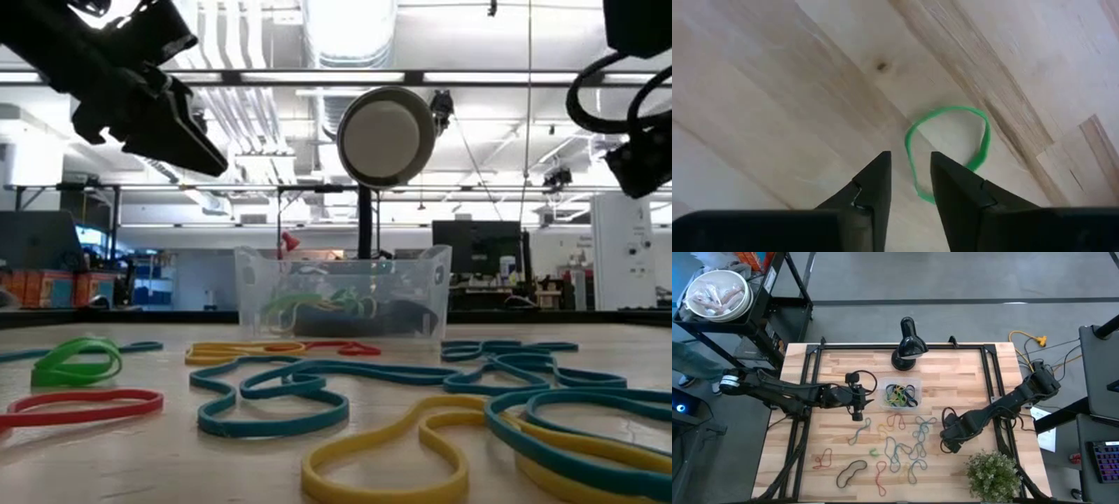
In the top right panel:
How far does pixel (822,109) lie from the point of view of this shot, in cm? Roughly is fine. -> 12 centimeters
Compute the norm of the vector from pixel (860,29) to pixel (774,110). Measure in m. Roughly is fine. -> 0.06 meters
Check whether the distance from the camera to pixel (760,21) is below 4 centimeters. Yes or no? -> No
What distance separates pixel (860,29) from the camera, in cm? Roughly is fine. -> 11 centimeters
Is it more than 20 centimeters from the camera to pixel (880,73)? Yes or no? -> No
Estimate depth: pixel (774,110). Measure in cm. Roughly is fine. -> 12 centimeters
